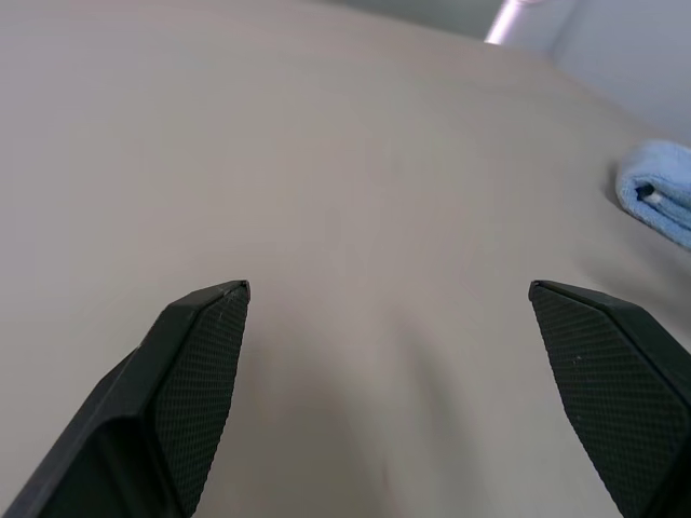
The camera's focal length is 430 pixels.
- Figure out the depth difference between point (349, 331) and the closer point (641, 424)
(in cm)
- The gap is 11.4 cm.
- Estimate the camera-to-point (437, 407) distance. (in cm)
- Point (437, 407) sits about 16.7 cm away.
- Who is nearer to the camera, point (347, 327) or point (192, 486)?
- Should be point (192, 486).
